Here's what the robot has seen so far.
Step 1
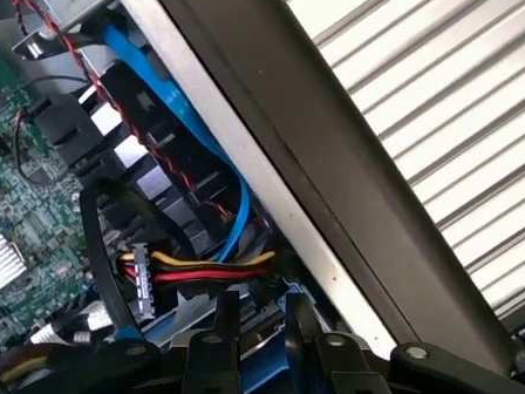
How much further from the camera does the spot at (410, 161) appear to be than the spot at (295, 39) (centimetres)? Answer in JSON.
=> {"value_cm": 18.8}
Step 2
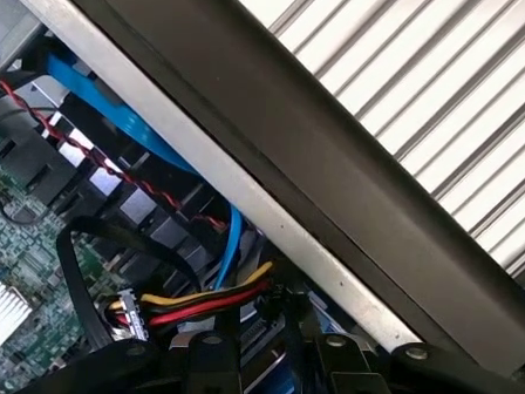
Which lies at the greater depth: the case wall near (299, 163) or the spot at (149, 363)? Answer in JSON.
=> {"value": "case wall near (299, 163)"}
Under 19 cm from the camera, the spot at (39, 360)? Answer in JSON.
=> {"value": false}
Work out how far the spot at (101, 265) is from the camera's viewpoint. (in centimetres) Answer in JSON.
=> {"value_cm": 30.9}
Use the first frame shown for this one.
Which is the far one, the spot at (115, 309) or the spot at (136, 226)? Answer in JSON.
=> {"value": "spot at (136, 226)"}
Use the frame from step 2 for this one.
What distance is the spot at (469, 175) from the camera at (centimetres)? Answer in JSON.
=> {"value_cm": 34.1}
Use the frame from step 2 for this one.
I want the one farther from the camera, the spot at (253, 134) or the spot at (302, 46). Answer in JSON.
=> {"value": "spot at (302, 46)"}
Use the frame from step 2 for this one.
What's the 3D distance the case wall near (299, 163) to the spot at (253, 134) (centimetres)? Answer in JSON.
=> {"value_cm": 1.7}
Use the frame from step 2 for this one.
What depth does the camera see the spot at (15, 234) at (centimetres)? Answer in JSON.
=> {"value_cm": 30.1}
